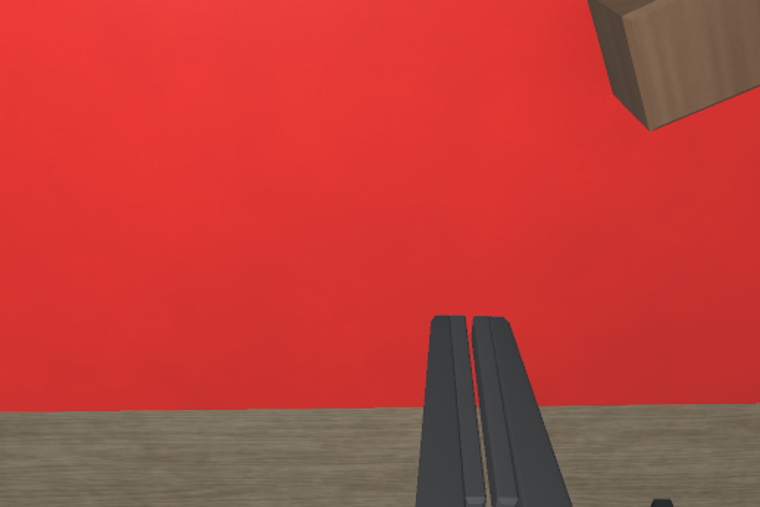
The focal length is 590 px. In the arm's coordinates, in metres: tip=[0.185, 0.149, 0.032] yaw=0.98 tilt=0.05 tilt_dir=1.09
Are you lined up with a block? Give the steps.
Block: pixel (681, 43)
Where the gripper would land: (424, 102)
Gap right in the picture ~ 0.054 m
Gap up in the picture ~ 0.025 m
Picture right, in the arm's axes = (cos(yaw), sin(yaw)) = (cos(0.98), sin(0.98)) = (0.557, 0.830)
Picture up, in the arm's axes = (-sin(yaw), cos(yaw)) = (-0.830, 0.557)
Move = gap right * picture right + gap up * picture up = 0.054 * (0.557, 0.830) + 0.025 * (-0.830, 0.557) = (0.009, 0.059) m
Target = tip + move = (0.185, 0.149) + (0.009, 0.059) = (0.194, 0.208) m
Distance to move = sqrt(0.009**2 + 0.059**2) = 0.060 m
Lined up (within 0.02 m)? 0.060 >= 0.02, so no
